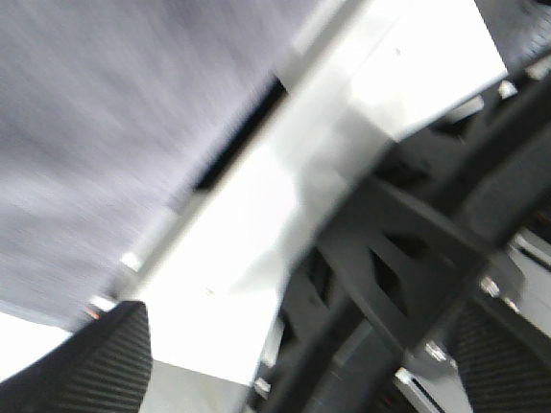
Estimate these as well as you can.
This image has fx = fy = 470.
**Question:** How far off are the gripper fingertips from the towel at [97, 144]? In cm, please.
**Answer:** 10.8 cm

